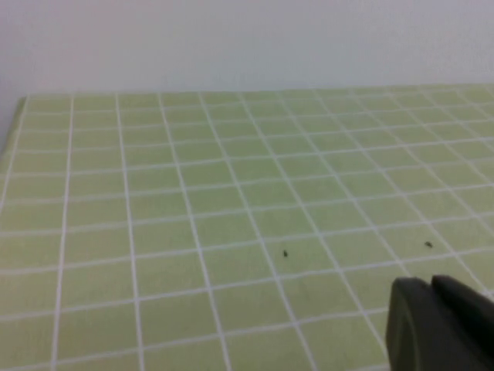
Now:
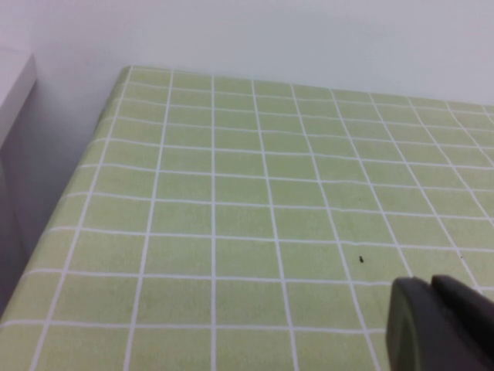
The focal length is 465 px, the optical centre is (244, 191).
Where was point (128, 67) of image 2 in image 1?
[24, 97]
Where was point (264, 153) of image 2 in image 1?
[178, 165]
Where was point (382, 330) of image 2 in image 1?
[312, 319]
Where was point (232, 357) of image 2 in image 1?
out of view
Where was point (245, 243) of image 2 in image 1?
[166, 258]
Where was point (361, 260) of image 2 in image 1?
[285, 255]
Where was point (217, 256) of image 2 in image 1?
[138, 276]
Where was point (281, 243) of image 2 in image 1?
[204, 252]
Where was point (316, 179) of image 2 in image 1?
[234, 183]
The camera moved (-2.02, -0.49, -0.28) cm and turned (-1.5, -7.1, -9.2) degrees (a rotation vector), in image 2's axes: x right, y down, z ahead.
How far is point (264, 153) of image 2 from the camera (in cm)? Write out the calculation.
In image 1: (178, 165)
Lens distortion: small
Corrected for the turn = (178, 165) rotated by (1.5, 7.1, 9.2) degrees = (242, 148)
Shift in x = 242 − 264 = -22 px
Pixels from centre = 242 − 244 = -2 px
Depth = (focal length × move right − pixels from centre × move ahead) / shift = (465 × (-2.02) − (-2) × (-0.28)) / (-22) = (-939.3 − 0.56) / (-22) = -939.86 / (-22) = 42.7 cm
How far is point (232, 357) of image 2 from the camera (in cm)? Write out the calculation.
In image 1: out of view, so can't triangulate
Depth ≈ 26.6 cm
